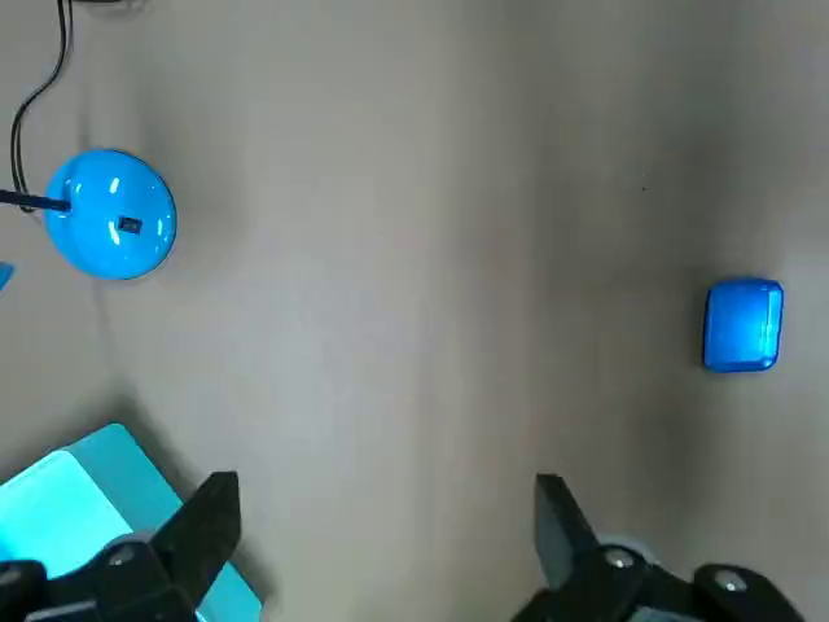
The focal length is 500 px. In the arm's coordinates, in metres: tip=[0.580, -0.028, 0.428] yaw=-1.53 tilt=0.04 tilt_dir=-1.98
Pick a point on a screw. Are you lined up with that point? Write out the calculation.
Screw: at (727, 579)
Spot straight below the gripper: (401, 308)
Gap right in the picture ~ 0.063 m
Gap up in the picture ~ 0.012 m, after correcting for the viewing angle (in raw pixels, the point is below the landing spot)
Picture right, in the arm's axes = (cos(yaw), sin(yaw)) = (cos(-1.53), sin(-1.53)) = (0.041, -0.999)
Picture up, in the arm's axes = (-sin(yaw), cos(yaw)) = (0.999, 0.041)
Move = gap right * picture right + gap up * picture up = 0.063 * (0.041, -0.999) + 0.012 * (0.999, 0.041) = (0.015, -0.062) m
Goal = tip + move = (0.580, -0.028) + (0.015, -0.062) = (0.595, -0.090) m
Distance to move = sqrt(0.015**2 + (-0.062)**2) = 0.064 m
Lined up (within 0.02 m)? 0.064 >= 0.02, so no
